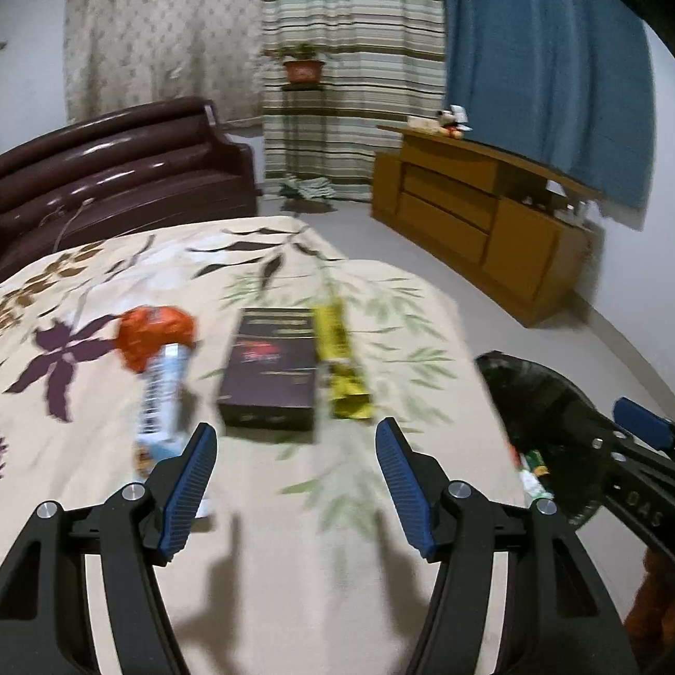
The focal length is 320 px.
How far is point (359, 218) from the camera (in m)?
2.036
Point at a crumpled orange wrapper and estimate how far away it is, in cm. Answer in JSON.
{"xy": [154, 335], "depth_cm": 19.7}
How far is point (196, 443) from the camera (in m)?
0.101
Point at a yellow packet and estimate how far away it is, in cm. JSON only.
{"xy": [340, 364], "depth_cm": 18.5}
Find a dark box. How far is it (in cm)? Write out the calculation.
Location: (273, 366)
Endpoints: (224, 365), (317, 371)
Apparent size = √((317 − 224)² + (371 − 365)²) = 93 px
Physical size ≈ 5.4 cm
Distance = focal length × physical size ÷ apparent size = 320 × 5.4 ÷ 93 = 18.6 cm
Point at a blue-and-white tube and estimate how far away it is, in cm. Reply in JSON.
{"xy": [161, 405], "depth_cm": 15.3}
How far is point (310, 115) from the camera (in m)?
1.806
